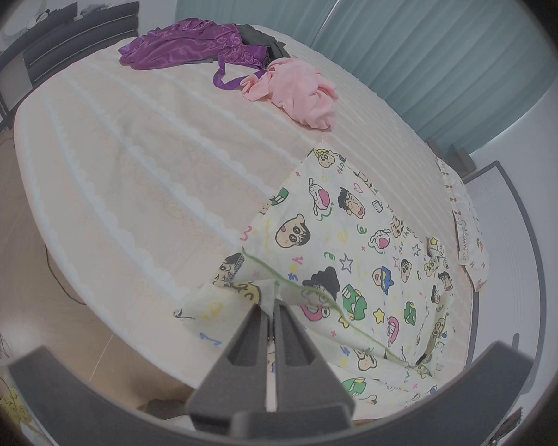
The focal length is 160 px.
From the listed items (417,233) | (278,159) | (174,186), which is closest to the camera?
(174,186)

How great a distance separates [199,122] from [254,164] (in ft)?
0.37

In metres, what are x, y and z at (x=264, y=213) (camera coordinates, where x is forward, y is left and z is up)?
(0.190, 0.017, 0.011)

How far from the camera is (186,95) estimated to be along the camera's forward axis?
0.703 ft

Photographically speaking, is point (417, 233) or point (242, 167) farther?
point (417, 233)

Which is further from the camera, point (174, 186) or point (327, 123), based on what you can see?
point (327, 123)

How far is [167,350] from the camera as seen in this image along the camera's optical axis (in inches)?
4.29

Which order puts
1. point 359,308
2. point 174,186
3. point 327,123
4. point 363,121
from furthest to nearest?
point 363,121
point 327,123
point 359,308
point 174,186

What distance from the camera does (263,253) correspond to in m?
0.17

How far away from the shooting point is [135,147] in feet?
0.50

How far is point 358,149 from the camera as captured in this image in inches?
13.69

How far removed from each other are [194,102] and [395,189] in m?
0.47

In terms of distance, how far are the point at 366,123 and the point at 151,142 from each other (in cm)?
58.0

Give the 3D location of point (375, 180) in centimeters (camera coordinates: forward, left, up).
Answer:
(32.3, -21.1, 9.2)

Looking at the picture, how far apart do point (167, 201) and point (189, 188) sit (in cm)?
2.9

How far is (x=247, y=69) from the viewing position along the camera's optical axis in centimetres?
31.8

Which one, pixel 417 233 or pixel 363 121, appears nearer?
pixel 417 233

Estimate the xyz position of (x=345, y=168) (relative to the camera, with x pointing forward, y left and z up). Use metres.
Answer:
(0.281, -0.122, 0.098)

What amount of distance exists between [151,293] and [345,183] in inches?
12.07

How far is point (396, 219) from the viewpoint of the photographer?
295 millimetres

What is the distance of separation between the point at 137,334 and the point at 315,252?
0.21m

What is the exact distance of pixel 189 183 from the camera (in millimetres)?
170

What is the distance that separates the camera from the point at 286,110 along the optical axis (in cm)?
28.2
